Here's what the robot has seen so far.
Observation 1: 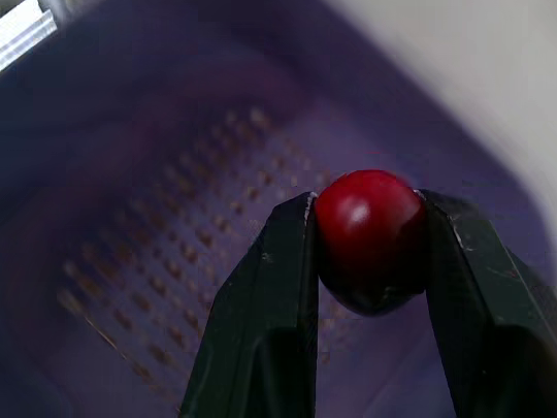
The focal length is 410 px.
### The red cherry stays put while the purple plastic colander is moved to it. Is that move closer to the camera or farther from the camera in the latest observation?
closer

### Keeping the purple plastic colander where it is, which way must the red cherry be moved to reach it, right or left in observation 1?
left

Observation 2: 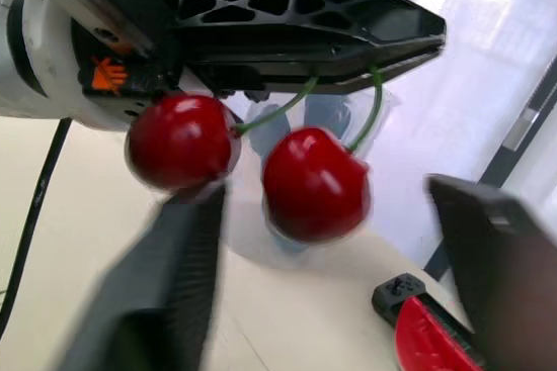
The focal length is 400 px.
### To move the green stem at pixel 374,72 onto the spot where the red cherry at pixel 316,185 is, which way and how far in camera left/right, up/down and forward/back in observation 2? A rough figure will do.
2 cm left; 3 cm down; 1 cm back

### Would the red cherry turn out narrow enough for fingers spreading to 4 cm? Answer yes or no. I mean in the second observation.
yes

